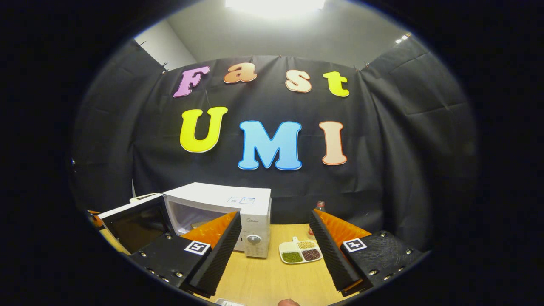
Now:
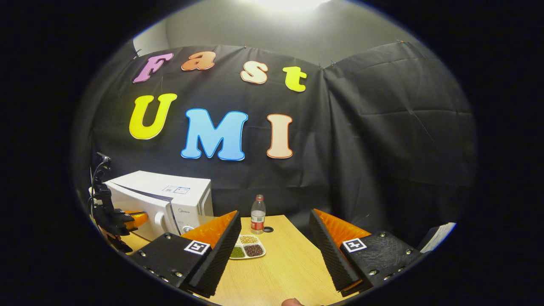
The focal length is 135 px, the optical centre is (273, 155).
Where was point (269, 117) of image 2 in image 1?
[321, 125]
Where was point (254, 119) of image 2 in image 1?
[307, 128]
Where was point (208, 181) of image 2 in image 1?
[269, 190]
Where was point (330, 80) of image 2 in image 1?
[370, 82]
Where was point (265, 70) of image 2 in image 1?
[307, 78]
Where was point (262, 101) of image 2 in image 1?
[311, 110]
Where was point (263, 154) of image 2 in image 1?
[318, 161]
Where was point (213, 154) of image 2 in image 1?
[271, 164]
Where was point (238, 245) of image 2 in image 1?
[295, 250]
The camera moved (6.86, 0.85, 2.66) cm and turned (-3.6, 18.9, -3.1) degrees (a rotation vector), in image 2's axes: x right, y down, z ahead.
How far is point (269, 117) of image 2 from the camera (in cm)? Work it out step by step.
In image 1: (321, 125)
Lens distortion: too large to triangulate
Depth by eye ≈ 77.7 cm
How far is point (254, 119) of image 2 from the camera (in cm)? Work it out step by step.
In image 1: (307, 128)
Lens distortion: too large to triangulate
Depth by eye ≈ 74.7 cm
